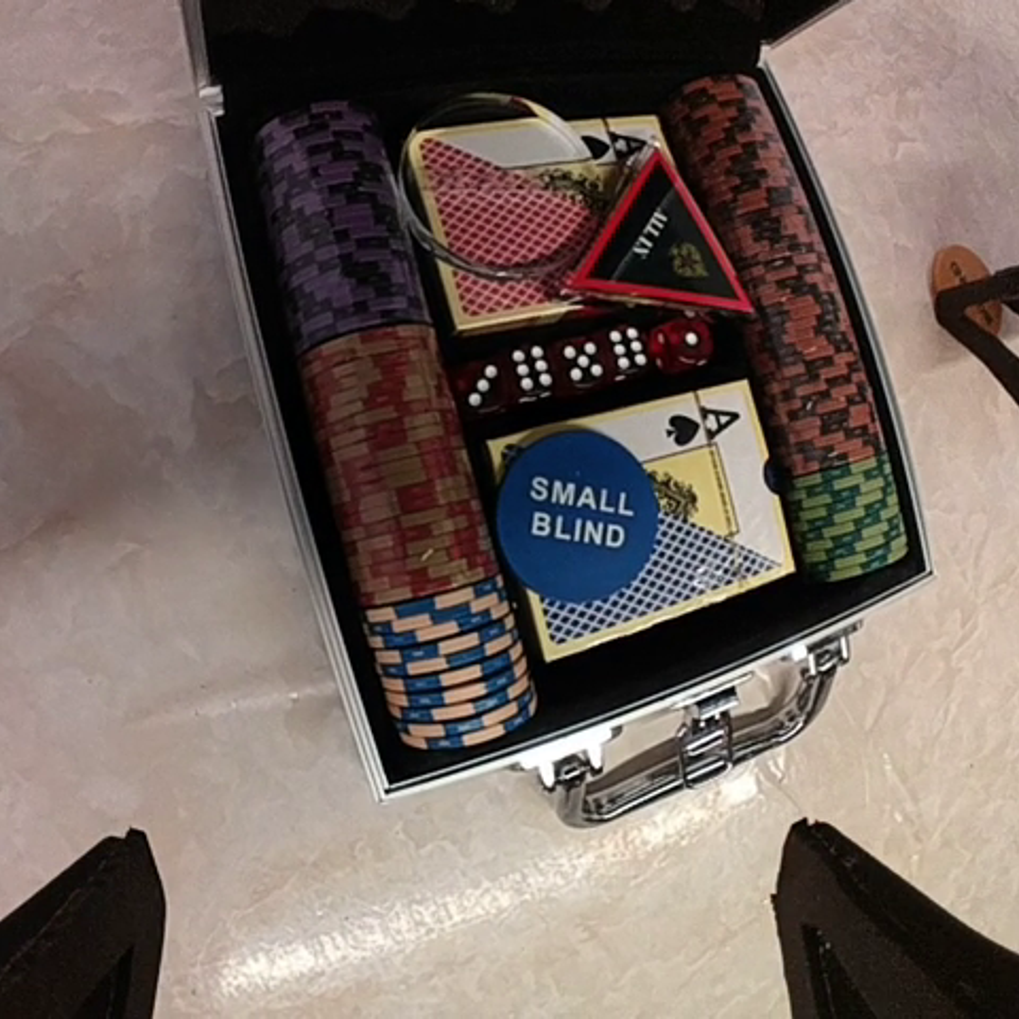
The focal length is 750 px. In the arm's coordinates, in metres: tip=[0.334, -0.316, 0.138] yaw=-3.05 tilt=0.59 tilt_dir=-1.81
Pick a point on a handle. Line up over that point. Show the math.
Handle: at (716, 741)
Where the gripper would land: (383, 740)
Offset right in the image ≈ 0.107 m
Offset up in the image ≈ -0.013 m
Image right, in the arm's axes = (cos(yaw), sin(yaw)) = (cos(-3.05), sin(-3.05)) = (-0.996, -0.091)
Image up, in the arm's axes = (-sin(yaw), cos(yaw)) = (0.091, -0.996)
Move = offset right × image right + offset up × image up = 0.107 × (-0.996, -0.091) + (-0.013) × (0.091, -0.996) = (-0.108, 0.003) m
New position = tip + move = (0.334, -0.316) + (-0.108, 0.003) = (0.226, -0.313) m
Length of the move = √((-0.108)² + 0.003²) = 0.108 m
Already lined up (within 0.02 m)? 0.108 ≥ 0.02, so no
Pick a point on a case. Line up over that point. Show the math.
Case: at (268, 58)
Where the gripper would land: (383, 740)
Offset right in the image ≈ -0.036 m
Offset up in the image ≈ 0.188 m
Image right, in the arm's axes = (cos(yaw), sin(yaw)) = (cos(-3.05), sin(-3.05)) = (-0.996, -0.091)
Image up, in the arm's axes = (-sin(yaw), cos(yaw)) = (0.091, -0.996)
Move = offset right × image right + offset up × image up = -0.036 × (-0.996, -0.091) + 0.188 × (0.091, -0.996) = (0.053, -0.184) m
New position = tip + move = (0.334, -0.316) + (0.053, -0.184) = (0.387, -0.500) m
Length of the move = √(0.053² + (-0.184)²) = 0.191 m
Already lined up (within 0.02 m)? 0.191 ≥ 0.02, so no
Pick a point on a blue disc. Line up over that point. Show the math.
Blue disc: at (578, 499)
Where the gripper would land: (383, 740)
Offset right in the image ≈ 0.055 m
Offset up in the image ≈ 0.063 m
Image right, in the arm's axes = (cos(yaw), sin(yaw)) = (cos(-3.05), sin(-3.05)) = (-0.996, -0.091)
Image up, in the arm's axes = (-sin(yaw), cos(yaw)) = (0.091, -0.996)
Move = offset right × image right + offset up × image up = 0.055 × (-0.996, -0.091) + 0.063 × (0.091, -0.996) = (-0.049, -0.068) m
New position = tip + move = (0.334, -0.316) + (-0.049, -0.068) = (0.285, -0.384) m
Length of the move = √((-0.049)² + (-0.068)²) = 0.084 m
Already lined up (within 0.02 m)? 0.084 ≥ 0.02, so no
